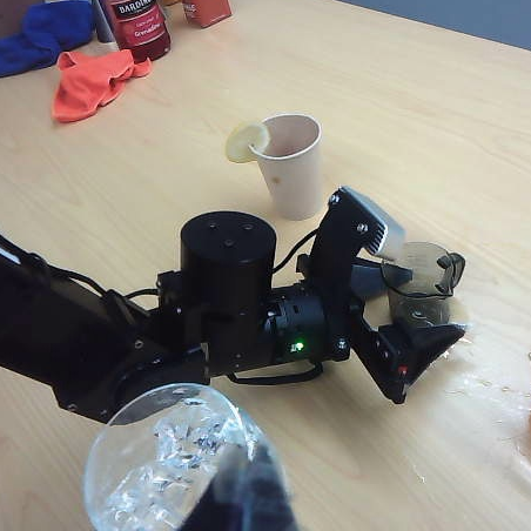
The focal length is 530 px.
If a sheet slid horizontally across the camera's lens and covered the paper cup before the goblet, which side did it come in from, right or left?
Right.

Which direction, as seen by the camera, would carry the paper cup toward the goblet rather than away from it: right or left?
Left.

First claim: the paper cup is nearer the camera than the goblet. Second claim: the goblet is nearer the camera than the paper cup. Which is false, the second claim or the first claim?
The first claim.

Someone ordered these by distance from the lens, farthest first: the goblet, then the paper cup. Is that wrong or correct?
Wrong.

